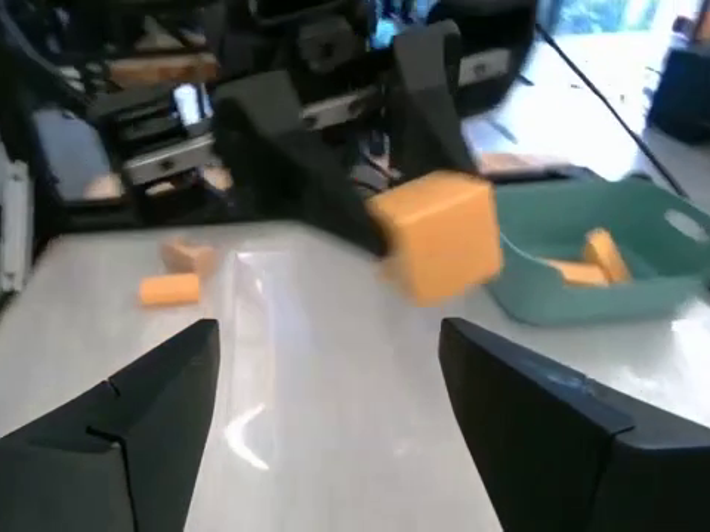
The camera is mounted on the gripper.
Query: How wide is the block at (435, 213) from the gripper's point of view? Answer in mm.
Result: ~30 millimeters.
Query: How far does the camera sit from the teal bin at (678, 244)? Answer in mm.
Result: ~466 millimeters.
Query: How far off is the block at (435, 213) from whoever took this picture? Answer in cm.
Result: ~12.8 centimeters.
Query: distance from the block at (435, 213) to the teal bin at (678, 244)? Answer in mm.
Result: ~478 millimeters.
